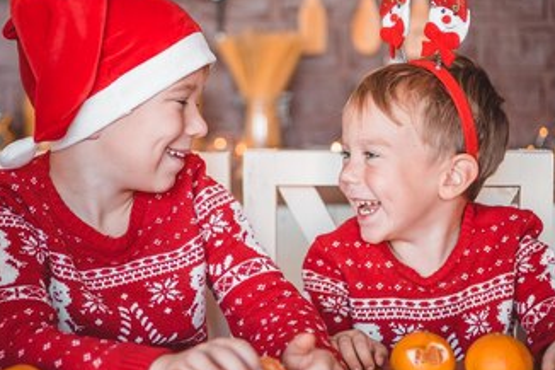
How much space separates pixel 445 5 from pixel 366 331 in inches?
17.0

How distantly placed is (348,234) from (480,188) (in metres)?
0.19

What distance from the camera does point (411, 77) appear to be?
1.29 meters

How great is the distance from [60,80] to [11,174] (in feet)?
0.49

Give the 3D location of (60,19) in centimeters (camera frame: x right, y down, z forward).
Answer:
(-24, -19, 111)

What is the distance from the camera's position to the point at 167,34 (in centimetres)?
117

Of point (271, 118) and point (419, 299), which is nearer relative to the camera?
point (419, 299)

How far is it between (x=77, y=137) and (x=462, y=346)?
1.86 feet

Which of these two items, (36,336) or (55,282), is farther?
(55,282)

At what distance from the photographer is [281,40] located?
2.42 metres

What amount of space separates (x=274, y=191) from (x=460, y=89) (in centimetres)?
29

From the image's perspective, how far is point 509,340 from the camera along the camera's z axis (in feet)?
3.21

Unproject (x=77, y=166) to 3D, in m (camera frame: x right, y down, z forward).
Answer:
(-0.24, -0.02, 1.20)

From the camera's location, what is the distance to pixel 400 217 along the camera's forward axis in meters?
1.30

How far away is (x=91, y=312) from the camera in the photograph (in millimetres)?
1205

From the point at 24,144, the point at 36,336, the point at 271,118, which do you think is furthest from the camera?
the point at 271,118

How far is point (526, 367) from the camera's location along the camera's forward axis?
963 mm

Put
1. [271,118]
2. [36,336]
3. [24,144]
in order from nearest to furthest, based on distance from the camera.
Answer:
[36,336], [24,144], [271,118]

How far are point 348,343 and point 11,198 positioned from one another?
42 centimetres

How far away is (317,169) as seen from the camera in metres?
1.39

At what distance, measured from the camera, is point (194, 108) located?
1211 millimetres

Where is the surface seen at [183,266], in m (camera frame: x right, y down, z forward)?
(-0.12, 0.10, 1.26)
